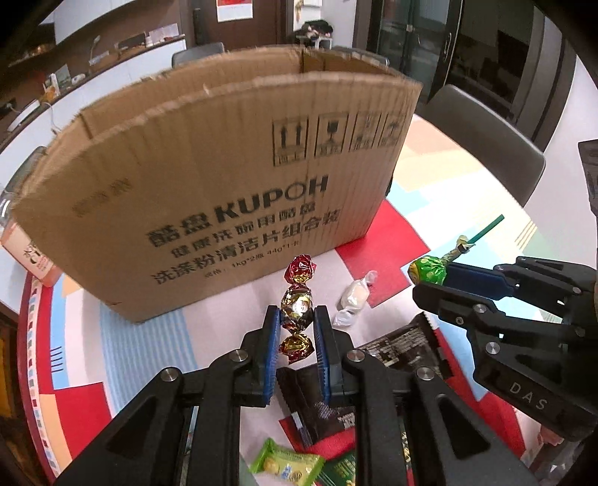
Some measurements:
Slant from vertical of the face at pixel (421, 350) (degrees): 86 degrees
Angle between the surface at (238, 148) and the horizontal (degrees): 88 degrees
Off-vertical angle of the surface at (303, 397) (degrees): 78 degrees
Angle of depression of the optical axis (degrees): 54 degrees
